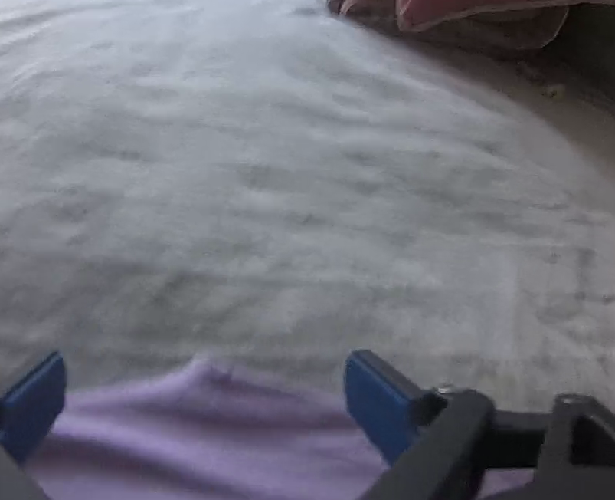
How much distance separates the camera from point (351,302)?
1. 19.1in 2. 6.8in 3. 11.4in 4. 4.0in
3.
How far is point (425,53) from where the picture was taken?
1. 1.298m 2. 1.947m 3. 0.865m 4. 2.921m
3.
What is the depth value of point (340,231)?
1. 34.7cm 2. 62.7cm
1.
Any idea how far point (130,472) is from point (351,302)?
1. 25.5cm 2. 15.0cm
2.
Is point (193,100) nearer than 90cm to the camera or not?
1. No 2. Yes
2.
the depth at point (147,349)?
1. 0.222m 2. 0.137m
1.
